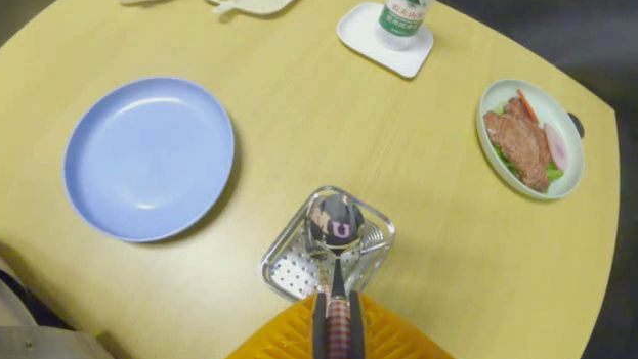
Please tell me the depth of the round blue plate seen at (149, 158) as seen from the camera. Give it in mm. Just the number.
354
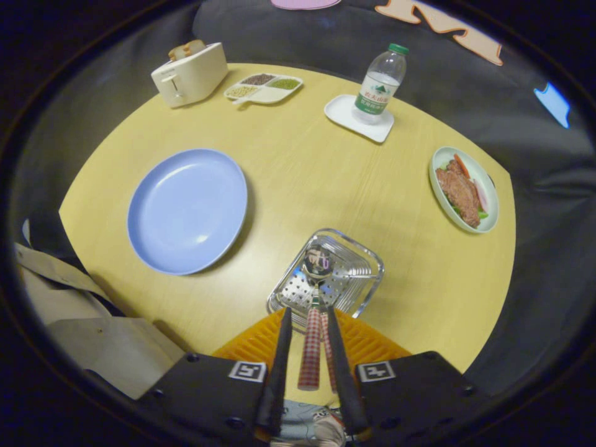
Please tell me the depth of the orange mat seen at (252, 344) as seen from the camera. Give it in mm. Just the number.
87
